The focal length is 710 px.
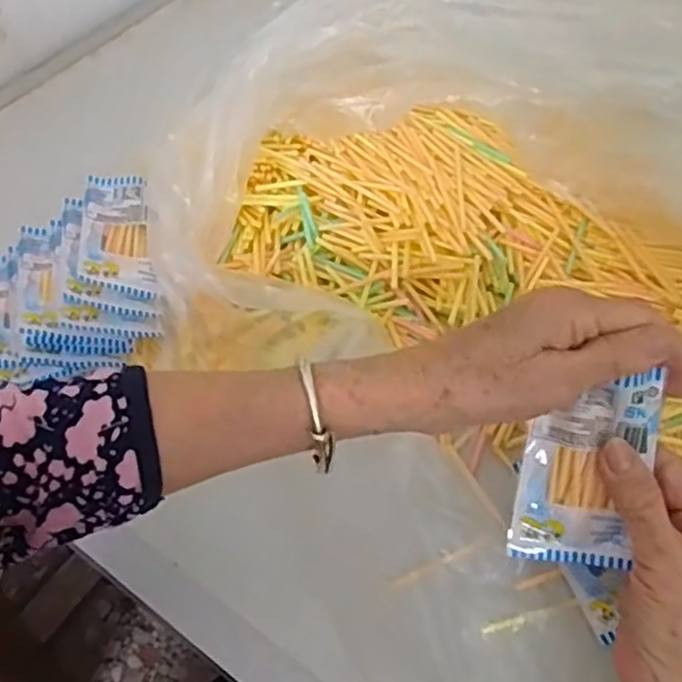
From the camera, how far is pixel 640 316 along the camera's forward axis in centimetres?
31.4

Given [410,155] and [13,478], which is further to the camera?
[410,155]

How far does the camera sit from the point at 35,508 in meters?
0.297

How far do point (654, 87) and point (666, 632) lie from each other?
284 millimetres

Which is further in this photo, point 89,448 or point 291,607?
point 291,607

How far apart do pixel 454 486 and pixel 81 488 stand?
209 mm

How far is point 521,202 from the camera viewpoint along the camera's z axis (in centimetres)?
50.1

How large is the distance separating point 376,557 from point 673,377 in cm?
17.7

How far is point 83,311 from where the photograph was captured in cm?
44.6

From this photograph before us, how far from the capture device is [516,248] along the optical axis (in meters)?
0.493

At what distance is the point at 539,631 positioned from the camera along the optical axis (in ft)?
1.206

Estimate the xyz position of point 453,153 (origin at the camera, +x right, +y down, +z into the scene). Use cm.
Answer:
(8.0, -13.4, 50.8)

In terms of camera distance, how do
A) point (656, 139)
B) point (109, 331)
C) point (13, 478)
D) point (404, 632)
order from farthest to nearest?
point (109, 331), point (656, 139), point (404, 632), point (13, 478)

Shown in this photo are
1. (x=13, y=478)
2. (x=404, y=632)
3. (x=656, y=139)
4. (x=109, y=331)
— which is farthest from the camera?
(x=109, y=331)

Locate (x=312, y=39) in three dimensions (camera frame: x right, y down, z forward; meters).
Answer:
(-0.018, -0.194, 0.458)

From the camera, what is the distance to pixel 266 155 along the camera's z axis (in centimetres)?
53.2

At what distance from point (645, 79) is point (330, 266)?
0.716 ft

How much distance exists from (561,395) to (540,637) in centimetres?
14.4

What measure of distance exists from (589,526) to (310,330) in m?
0.201

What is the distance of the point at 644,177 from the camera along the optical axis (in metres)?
0.430

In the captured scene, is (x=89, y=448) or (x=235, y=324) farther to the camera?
(x=235, y=324)

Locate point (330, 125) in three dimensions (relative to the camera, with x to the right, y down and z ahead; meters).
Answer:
(-0.008, -0.158, 0.523)

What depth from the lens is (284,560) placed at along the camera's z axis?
39.5cm
